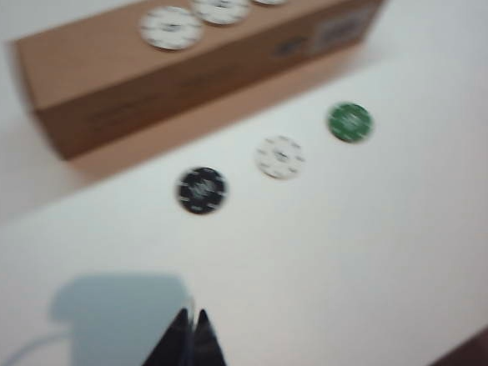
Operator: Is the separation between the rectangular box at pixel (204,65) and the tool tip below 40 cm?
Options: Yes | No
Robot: Yes
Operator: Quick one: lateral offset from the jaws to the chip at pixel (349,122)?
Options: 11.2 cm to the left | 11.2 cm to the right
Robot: 11.2 cm to the right
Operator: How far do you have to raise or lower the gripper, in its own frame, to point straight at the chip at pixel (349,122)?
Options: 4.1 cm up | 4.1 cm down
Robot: 4.1 cm down
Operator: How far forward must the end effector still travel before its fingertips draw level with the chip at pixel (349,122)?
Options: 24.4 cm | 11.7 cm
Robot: 24.4 cm
